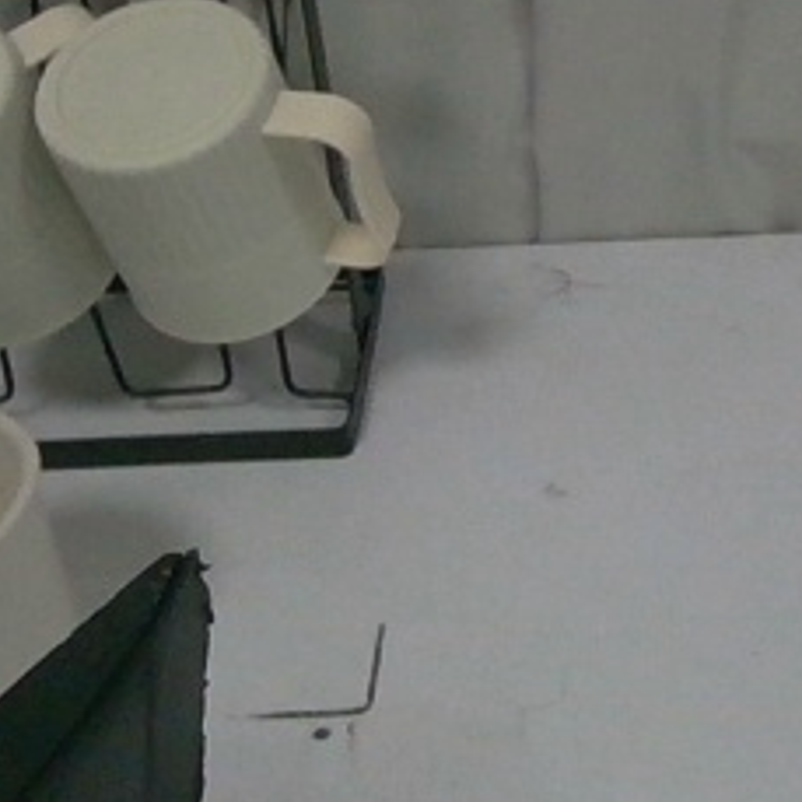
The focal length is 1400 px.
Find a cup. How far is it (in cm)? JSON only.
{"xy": [180, 141], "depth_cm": 42.7}
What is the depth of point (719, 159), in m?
0.636
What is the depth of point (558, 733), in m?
0.414
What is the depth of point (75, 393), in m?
0.557
